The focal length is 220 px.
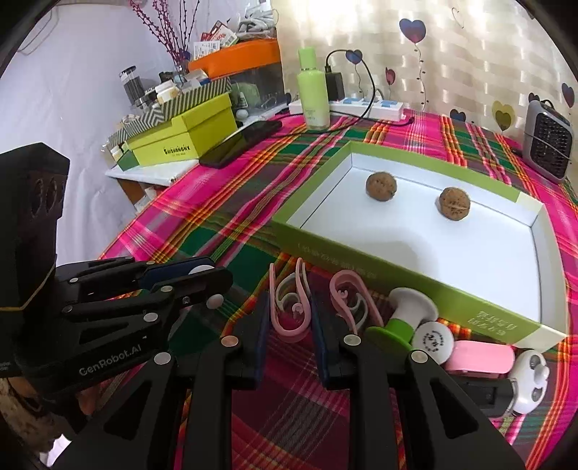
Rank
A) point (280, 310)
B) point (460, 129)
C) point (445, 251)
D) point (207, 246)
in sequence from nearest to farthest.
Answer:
point (280, 310), point (445, 251), point (207, 246), point (460, 129)

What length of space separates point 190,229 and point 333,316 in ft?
0.65

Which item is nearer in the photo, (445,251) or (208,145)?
(445,251)

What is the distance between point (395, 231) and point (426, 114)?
1.321 ft

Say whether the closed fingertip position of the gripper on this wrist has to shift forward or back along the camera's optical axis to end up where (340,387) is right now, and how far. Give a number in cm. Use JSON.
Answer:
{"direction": "back", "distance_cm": 6.4}

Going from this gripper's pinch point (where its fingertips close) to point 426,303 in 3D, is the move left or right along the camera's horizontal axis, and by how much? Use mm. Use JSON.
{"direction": "right", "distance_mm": 75}

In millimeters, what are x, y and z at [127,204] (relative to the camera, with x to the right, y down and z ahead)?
(-767, -184, 856)

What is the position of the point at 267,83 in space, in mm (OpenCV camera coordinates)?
(-55, -431, 492)

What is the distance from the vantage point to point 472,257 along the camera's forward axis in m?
0.14

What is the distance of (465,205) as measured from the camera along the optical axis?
14.5 centimetres

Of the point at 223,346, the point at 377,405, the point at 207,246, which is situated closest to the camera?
the point at 377,405

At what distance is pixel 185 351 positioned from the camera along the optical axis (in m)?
0.14

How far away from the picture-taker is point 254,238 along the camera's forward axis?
201 mm

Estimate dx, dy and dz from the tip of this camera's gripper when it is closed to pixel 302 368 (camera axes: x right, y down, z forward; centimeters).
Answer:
(0.8, 3.9, -1.0)

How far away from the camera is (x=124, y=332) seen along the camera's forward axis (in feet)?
0.22

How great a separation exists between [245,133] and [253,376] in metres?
0.41

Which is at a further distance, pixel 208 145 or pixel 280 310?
pixel 208 145

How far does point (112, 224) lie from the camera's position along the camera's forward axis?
0.82 meters

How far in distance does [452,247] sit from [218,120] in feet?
1.51

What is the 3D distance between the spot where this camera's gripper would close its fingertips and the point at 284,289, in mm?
9

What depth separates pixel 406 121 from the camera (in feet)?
1.12

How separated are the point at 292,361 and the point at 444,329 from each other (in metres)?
0.09

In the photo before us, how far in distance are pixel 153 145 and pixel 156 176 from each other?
0.09m

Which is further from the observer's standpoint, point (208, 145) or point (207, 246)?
point (208, 145)

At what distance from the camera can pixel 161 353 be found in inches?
2.58

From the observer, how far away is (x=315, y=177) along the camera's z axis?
189 millimetres

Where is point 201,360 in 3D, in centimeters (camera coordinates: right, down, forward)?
(-3.0, 4.1, 6.5)
